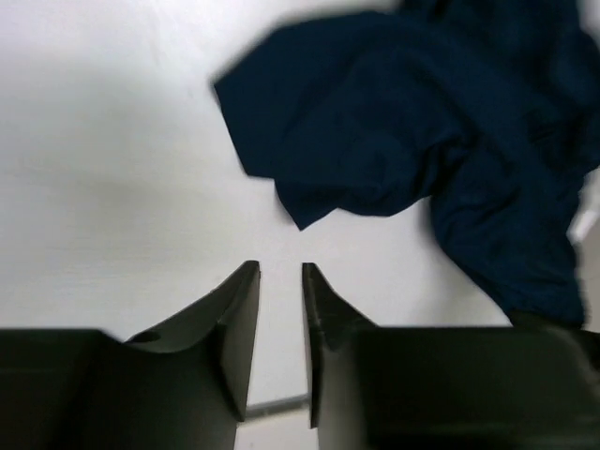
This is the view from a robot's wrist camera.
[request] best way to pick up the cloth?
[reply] pinch a raised fold and lift slowly
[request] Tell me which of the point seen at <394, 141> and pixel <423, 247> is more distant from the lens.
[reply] pixel <423, 247>
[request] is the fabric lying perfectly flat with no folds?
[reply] no, it's bunched up
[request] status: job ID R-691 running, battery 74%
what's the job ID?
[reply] R-691
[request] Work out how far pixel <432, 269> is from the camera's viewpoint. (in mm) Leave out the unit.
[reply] 498
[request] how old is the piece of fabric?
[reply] Can't tell its age from a photo.
